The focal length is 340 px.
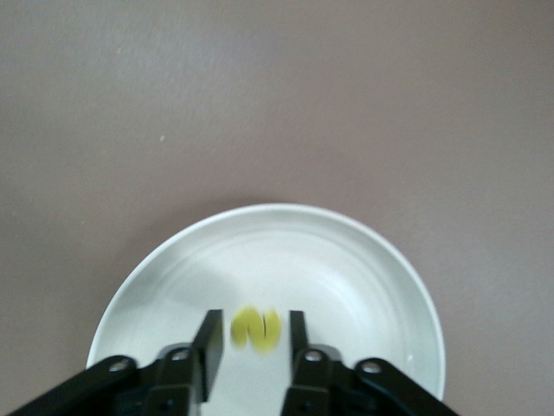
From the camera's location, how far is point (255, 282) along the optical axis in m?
0.20

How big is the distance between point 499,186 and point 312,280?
145mm

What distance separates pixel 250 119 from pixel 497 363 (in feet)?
0.78

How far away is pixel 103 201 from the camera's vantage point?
0.622 ft

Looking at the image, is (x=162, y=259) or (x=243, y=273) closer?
(x=162, y=259)

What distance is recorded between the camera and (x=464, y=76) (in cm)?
22.1

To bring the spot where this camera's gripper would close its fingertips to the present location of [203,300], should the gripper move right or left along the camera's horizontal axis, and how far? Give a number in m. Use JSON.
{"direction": "left", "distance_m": 0.033}

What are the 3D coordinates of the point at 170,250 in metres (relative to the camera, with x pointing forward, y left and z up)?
(0.174, 0.056, -0.021)

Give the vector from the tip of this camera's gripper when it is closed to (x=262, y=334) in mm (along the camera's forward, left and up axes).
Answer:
(37, -1, -16)

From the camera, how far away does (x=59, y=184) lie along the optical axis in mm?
186

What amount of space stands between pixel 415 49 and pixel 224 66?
12.3 cm

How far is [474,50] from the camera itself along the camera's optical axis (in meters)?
0.22

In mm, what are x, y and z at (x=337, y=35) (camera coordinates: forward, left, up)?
(207, -36, 108)

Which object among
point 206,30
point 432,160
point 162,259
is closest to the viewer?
point 162,259

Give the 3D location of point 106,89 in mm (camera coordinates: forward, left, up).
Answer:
(188, 98, 68)

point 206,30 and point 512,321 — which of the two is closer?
point 206,30

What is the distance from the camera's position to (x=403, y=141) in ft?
0.71

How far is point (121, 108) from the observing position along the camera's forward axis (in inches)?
7.45

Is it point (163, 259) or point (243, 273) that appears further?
point (243, 273)

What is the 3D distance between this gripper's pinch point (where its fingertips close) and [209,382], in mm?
37

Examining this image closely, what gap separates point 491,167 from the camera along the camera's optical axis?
0.23 metres

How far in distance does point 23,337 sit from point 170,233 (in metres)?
0.10

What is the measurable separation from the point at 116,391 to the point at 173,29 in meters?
0.18

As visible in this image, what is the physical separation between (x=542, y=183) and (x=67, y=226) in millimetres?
309

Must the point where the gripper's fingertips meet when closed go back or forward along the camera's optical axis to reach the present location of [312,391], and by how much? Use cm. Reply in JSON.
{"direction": "back", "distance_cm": 7.0}

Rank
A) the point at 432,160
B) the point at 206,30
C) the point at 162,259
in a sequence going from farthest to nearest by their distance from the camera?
the point at 432,160 > the point at 206,30 > the point at 162,259

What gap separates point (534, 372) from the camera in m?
0.24
